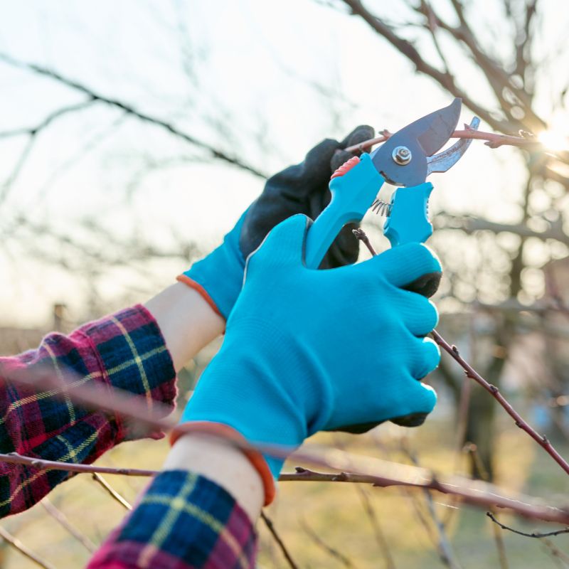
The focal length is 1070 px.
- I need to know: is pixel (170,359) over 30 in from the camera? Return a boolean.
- True
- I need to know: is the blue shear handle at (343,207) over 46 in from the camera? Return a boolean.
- False
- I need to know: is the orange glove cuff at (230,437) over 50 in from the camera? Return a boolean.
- False
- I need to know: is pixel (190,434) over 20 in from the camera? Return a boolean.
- True
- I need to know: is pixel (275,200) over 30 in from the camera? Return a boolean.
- True
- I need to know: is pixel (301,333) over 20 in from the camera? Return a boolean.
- True
